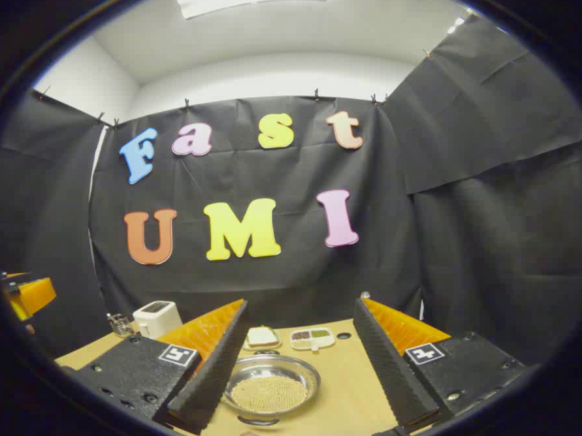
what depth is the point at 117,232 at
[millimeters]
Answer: 826 mm
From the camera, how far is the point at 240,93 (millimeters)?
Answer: 1391 mm
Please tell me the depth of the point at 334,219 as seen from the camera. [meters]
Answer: 1.011 m
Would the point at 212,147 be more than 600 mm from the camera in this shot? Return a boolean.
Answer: true
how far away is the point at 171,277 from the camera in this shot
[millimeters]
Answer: 876 mm
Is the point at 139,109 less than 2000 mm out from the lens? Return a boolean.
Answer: true
